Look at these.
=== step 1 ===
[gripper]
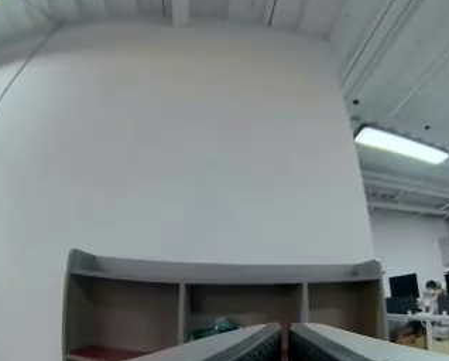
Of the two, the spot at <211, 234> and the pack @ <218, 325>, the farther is the spot at <211, 234>.
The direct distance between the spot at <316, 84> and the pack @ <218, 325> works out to 1.210 m.
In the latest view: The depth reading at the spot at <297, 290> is 0.504 m.
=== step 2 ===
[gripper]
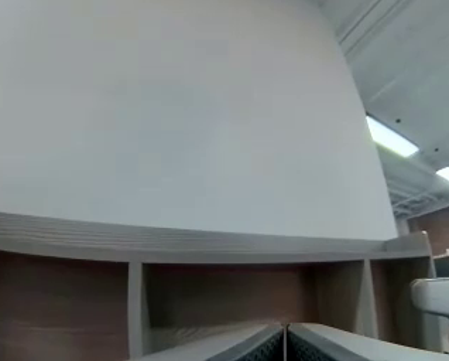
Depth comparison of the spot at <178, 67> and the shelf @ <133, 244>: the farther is the spot at <178, 67>.
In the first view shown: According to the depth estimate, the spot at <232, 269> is 0.595 m from the camera.
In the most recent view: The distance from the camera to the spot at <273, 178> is 0.433 m.
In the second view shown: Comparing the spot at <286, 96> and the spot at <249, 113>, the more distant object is the spot at <286, 96>.
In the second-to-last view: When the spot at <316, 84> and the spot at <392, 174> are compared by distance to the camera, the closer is the spot at <316, 84>.
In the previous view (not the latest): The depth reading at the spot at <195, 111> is 0.926 m.
